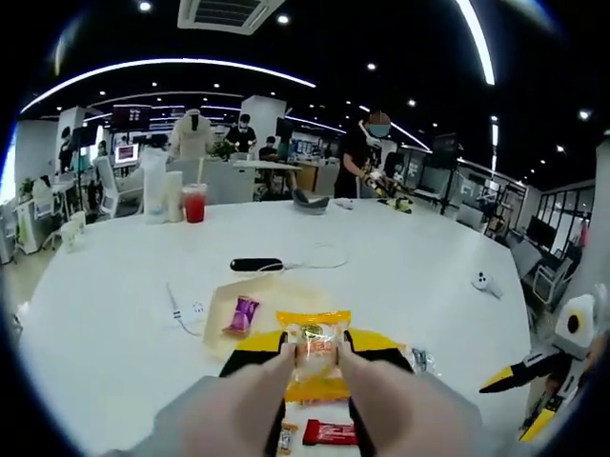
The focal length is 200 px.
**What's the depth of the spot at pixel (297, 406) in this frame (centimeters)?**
17.7

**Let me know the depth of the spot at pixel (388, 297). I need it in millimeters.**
408

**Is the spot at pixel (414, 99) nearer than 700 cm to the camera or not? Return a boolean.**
true

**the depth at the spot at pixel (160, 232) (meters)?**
0.502

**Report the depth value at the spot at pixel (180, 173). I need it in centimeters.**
54.6

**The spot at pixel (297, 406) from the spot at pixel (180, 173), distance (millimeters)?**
695

